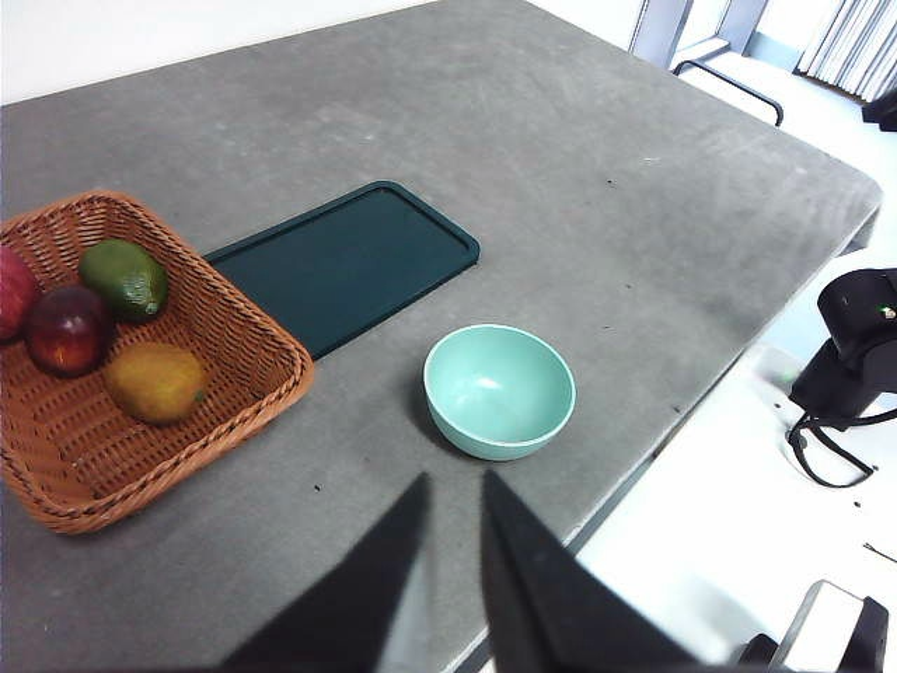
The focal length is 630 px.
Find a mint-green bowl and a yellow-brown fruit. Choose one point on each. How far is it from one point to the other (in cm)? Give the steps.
Mint-green bowl: at (498, 389), depth ≈ 54.7 cm
Yellow-brown fruit: at (154, 383), depth ≈ 44.4 cm
Difference in the image plane ≈ 24.5 cm
Depth difference = 54.7 - 44.4 = 10.3 cm
Distance = sqrt(difference in the image plane^2 + depth difference^2) = sqrt(24.5^2 + 10.3^2) = 26.6 cm
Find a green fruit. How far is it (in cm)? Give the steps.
Pixel: (125, 278)
Edges: (96, 244), (157, 314)
Size in the image = sqrt((157 - 96)^2 + (314 - 244)^2) = 93 px
True size ≈ 7.5 cm
Distance = focal length * true size / size in the image = 630 * 7.5 / 93 = 50.8 cm
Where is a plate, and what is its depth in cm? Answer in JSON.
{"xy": [342, 262], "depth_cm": 63.3}
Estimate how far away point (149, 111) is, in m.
0.768
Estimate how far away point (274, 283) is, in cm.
60.0
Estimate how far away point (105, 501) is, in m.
0.377
